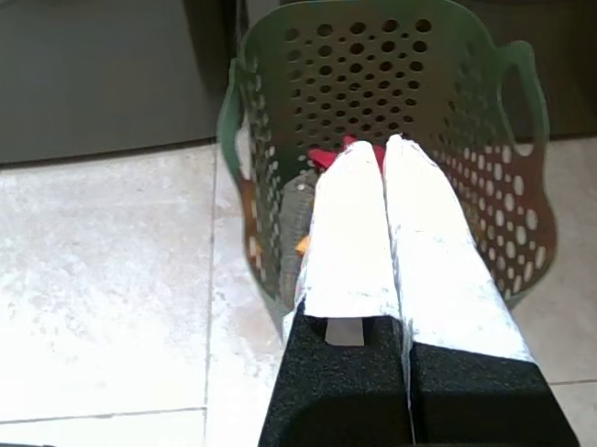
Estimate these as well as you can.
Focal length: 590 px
the surface at column 162, row 129 distance from viewpoint: 0.895 m
the surface at column 547, row 260 distance from viewpoint: 0.501 m
dist the surface at column 161, row 70 to the surface at column 93, row 203: 0.234 m
closer to camera (the surface at column 161, row 70 vs the surface at column 262, row 168): the surface at column 262, row 168
lens-to-surface at column 474, row 70 distance: 0.657 m
est. distance the surface at column 547, row 260 to the surface at column 474, row 70: 0.260 m
straight-line distance the surface at column 262, row 168 to the surface at column 190, row 406: 0.301 m
distance camera to the surface at column 93, row 203: 0.896 m
